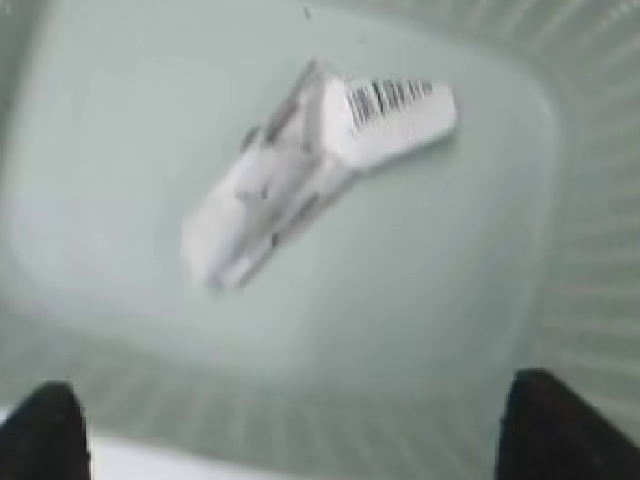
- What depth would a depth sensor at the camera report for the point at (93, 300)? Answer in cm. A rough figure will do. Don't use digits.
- Twenty-seven centimetres
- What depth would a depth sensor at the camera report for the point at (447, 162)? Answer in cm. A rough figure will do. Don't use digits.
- Twenty-eight centimetres
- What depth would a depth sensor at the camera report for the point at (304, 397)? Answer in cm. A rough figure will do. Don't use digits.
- Twenty-seven centimetres
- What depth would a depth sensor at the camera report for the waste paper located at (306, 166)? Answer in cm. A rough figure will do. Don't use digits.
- Twenty-seven centimetres
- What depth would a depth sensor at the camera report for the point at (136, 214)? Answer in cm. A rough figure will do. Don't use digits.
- Twenty-seven centimetres
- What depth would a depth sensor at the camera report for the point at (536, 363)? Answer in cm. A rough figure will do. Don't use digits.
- Twenty-seven centimetres
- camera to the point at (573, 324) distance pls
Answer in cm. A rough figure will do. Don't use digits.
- Twenty-six centimetres
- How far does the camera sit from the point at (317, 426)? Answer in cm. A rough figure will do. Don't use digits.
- Twenty-five centimetres
